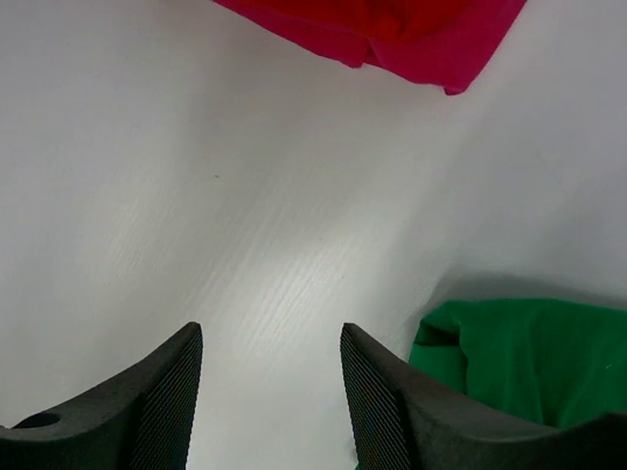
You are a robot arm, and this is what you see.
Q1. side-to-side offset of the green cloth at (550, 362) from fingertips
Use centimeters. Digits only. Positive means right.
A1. +17.9

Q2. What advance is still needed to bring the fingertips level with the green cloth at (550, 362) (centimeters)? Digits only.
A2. 6.5

